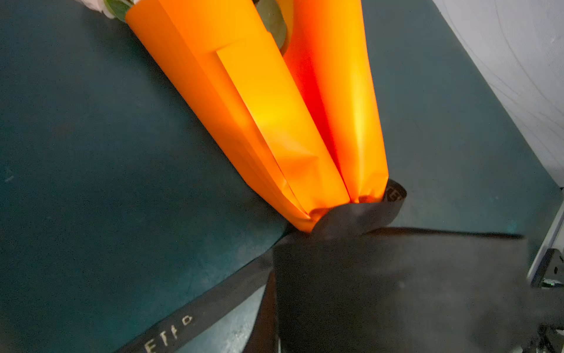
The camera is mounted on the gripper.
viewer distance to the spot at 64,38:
7.2 inches
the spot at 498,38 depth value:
17.3 inches
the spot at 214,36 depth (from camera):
5.1 inches
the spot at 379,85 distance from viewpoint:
12.6 inches
